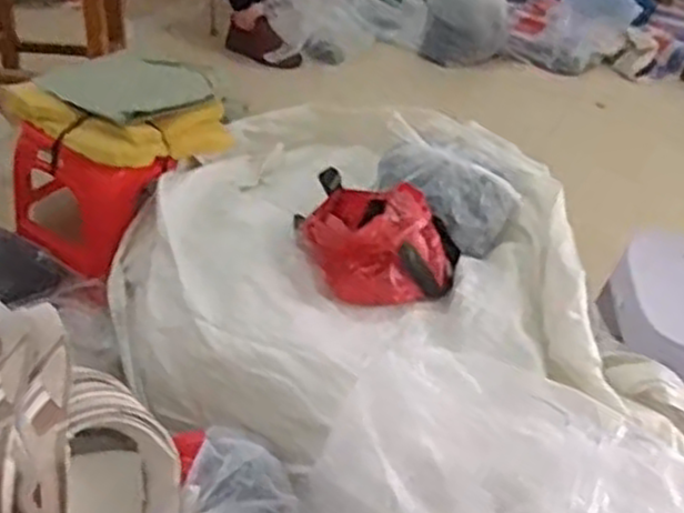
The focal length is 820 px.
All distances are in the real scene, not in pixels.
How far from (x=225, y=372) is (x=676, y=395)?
0.582 meters

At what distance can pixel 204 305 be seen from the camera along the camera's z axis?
1.174 metres

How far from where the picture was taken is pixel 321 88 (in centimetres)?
235.2

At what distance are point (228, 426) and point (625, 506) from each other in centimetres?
50.6

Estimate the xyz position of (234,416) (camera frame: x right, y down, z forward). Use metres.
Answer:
(-0.144, 0.216, 1.098)

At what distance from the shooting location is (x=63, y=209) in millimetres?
1598

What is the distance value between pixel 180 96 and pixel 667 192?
113.7cm

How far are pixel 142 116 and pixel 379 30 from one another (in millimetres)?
1287

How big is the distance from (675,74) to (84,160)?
5.871 feet

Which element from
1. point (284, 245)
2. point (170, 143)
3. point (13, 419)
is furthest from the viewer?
point (170, 143)

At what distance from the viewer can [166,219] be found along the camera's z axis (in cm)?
128.5

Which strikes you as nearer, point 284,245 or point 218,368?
point 218,368

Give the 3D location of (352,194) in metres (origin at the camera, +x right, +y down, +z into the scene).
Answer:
(0.016, -0.101, 1.351)

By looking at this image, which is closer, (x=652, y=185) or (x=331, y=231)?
(x=331, y=231)

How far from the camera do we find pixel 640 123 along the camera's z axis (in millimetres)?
2213

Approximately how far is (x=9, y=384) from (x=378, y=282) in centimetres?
55.4

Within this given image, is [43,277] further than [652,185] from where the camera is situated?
No

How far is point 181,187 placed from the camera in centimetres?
136.9

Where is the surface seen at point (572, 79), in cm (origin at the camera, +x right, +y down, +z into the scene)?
(66.8, -51.5, 245.3)

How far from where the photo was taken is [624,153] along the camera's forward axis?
81.36 inches

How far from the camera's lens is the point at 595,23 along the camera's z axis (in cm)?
244.1

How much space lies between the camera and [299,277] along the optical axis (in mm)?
1226

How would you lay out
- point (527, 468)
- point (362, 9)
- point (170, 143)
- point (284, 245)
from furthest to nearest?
point (362, 9) → point (170, 143) → point (284, 245) → point (527, 468)
